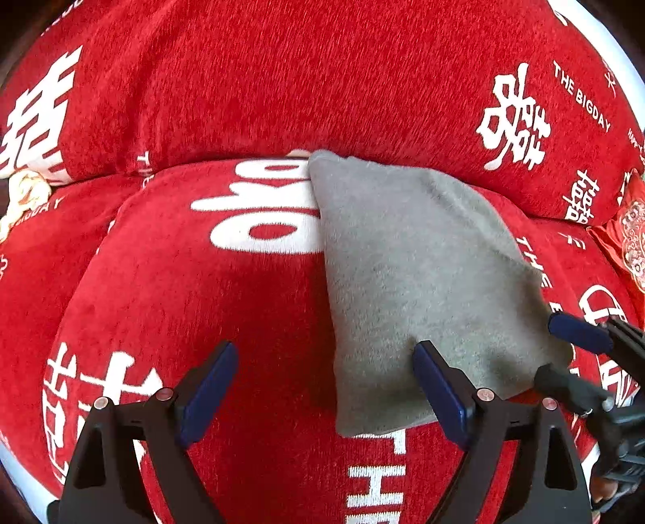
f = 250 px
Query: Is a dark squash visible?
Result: no
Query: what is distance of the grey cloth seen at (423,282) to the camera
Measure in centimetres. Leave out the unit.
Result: 15.4
